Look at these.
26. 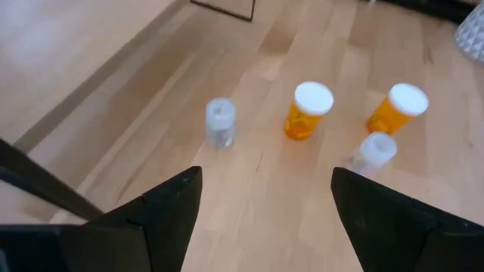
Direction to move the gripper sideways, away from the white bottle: left.
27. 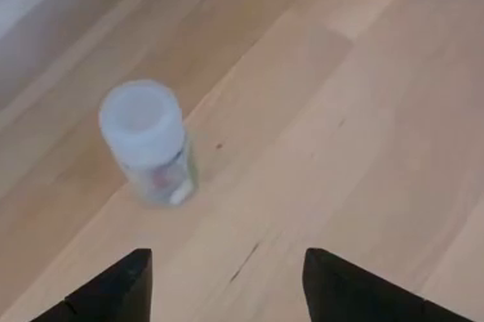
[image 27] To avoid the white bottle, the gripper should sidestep right.
